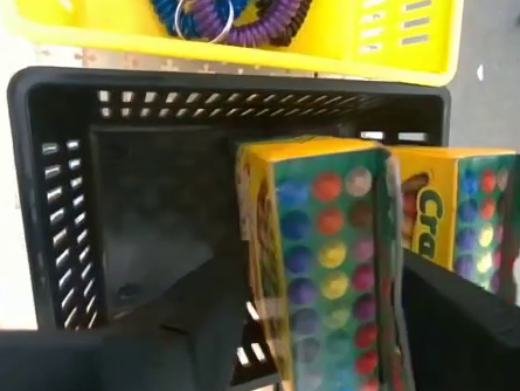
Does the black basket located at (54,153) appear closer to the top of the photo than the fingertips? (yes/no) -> Yes.
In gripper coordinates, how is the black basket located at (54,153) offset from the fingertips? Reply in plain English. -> Move 81 millimeters left, 26 millimeters up and 15 millimeters forward.
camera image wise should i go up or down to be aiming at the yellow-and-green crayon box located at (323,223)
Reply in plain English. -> Go up.
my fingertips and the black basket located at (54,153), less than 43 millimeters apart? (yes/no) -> No
